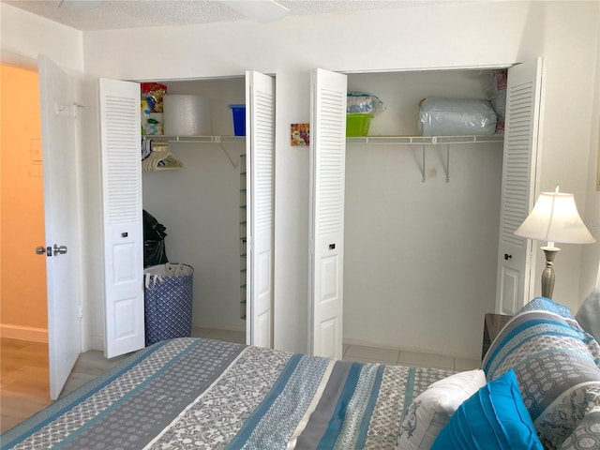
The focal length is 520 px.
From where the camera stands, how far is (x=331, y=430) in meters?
1.70

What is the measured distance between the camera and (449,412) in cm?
129

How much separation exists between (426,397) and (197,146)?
3634mm

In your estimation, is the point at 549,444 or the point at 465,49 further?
the point at 465,49

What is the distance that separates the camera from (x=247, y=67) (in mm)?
3672

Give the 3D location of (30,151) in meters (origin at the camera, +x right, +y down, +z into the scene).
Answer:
(-2.28, -0.62, 4.37)

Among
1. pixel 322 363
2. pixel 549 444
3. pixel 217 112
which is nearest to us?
pixel 549 444

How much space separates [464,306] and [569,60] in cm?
191

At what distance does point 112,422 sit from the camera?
1697mm

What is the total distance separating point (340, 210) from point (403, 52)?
1110 millimetres

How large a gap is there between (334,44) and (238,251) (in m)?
2.01

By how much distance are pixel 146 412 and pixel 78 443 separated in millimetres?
258

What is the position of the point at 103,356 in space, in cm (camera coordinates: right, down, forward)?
(-154, 103, 406)

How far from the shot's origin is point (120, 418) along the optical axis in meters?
1.72

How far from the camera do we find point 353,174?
13.7 ft

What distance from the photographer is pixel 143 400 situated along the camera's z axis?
1859mm

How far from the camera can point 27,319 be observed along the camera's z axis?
14.8ft

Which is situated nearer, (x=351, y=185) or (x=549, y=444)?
(x=549, y=444)

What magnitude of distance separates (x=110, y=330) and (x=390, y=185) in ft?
7.92

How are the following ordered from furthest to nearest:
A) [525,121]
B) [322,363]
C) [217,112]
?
[217,112] > [525,121] > [322,363]

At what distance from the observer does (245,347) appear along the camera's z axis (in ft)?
7.98

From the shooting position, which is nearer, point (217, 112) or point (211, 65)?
point (211, 65)

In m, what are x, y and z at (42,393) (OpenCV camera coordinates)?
(-1.70, 1.11, 3.41)
